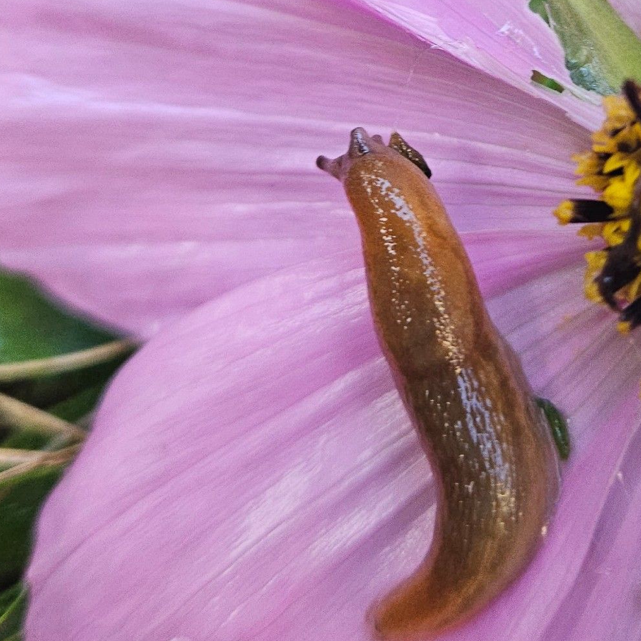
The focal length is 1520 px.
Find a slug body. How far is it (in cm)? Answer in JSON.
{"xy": [446, 392], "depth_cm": 6.9}
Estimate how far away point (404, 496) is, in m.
0.072
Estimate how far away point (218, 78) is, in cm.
7.3
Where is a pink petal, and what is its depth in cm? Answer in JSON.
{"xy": [203, 109], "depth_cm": 7.3}
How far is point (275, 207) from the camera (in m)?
0.074
